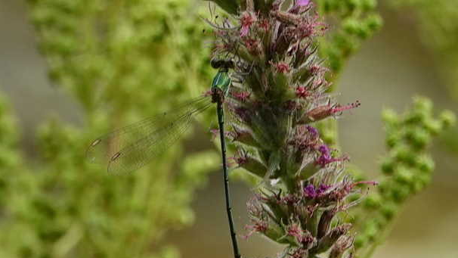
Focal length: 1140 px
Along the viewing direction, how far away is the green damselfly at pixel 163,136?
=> 8.7 inches
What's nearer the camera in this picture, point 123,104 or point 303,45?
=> point 303,45
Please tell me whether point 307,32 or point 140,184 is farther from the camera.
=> point 140,184
